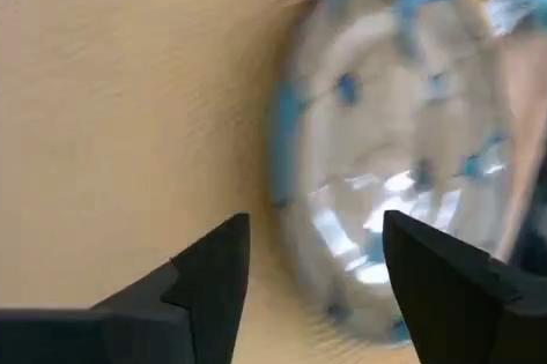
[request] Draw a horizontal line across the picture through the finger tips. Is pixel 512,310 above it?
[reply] no
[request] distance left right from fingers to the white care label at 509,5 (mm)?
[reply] 192 mm to the right
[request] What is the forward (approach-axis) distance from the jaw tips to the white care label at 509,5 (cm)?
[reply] about 26.7 cm
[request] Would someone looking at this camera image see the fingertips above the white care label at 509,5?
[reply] no
